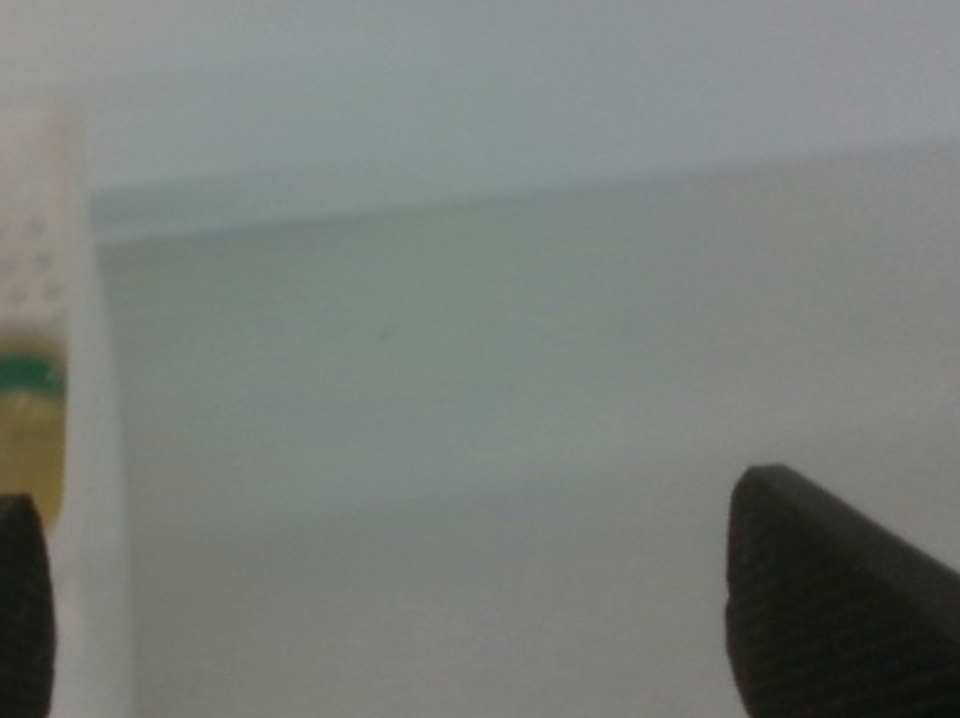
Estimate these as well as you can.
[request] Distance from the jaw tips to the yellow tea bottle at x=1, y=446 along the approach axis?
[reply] 10.1 inches
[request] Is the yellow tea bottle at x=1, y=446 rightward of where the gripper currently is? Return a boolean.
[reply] false
